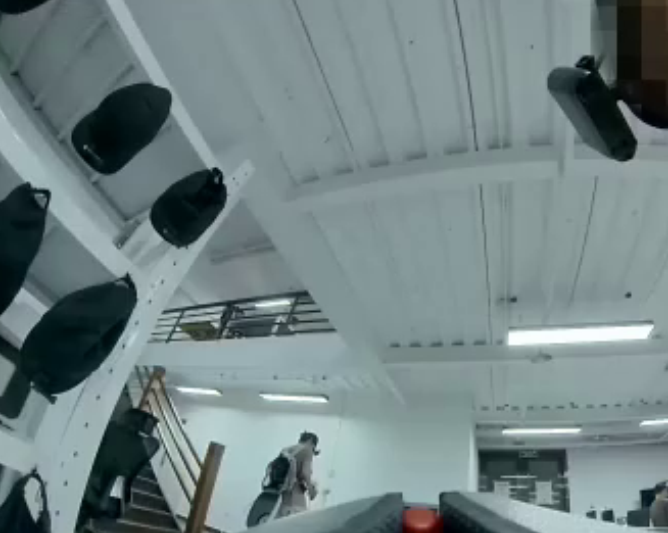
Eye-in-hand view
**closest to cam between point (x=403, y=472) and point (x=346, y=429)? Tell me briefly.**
Point (x=403, y=472).

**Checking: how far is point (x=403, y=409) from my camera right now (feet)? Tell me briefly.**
About 12.9 feet from the camera.

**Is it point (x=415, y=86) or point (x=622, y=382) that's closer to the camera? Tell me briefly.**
The nearer one is point (x=415, y=86).

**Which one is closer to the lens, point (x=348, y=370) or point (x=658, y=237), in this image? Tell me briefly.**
Closer: point (x=658, y=237)

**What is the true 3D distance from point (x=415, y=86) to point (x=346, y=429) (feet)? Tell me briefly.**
Around 13.4 feet, point to point.

